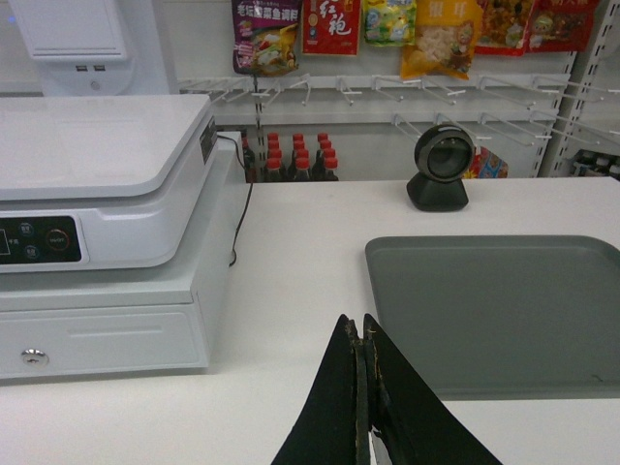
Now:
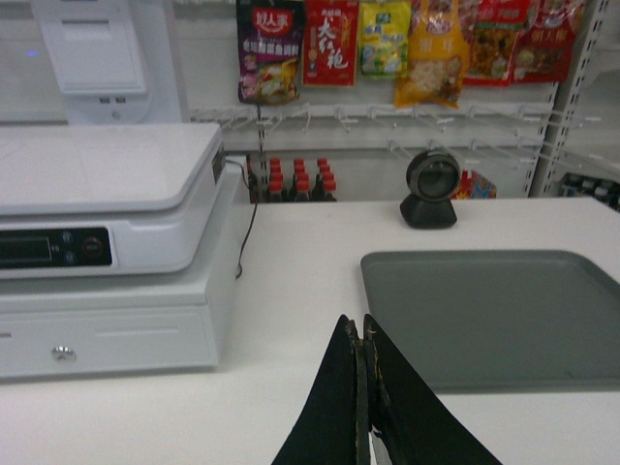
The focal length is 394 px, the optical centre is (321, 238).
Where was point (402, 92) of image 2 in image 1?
[409, 62]
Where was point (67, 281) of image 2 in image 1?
[33, 276]
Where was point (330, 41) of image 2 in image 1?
[332, 4]
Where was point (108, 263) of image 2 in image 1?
[77, 257]
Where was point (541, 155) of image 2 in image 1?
[553, 130]
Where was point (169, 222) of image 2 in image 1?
[146, 210]
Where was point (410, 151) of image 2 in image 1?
[416, 126]
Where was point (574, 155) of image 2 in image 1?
[590, 130]
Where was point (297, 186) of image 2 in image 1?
[297, 163]
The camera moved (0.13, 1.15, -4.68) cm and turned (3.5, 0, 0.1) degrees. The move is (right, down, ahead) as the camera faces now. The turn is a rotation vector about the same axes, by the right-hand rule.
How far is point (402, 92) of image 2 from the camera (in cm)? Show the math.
Match in image 1: (409, 62)
Lens distortion: small
With the camera's turn undone = (409, 62) rotated by (-3.5, 0, -0.1) degrees = (407, 90)
Parallax in x = 407 - 402 = 5 px, too small to triangulate
Depth: about 111.0 cm
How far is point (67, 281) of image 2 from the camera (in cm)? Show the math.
Match in image 1: (33, 276)
Lens distortion: small
With the camera's turn undone = (33, 276) rotated by (-3.5, 0, -0.1) degrees = (31, 301)
Parallax in x = 31 - 67 = -36 px
Pixels from centre = 31 - 321 = -290 px
Depth = (focal length * move right - pixels from centre * move ahead) / parallax = (394 * 0.13 - (-290) * (-4.68)) / (-36) = (51.22 - 1357.2) / (-36) = -1305.98 / (-36) = 36.3 cm
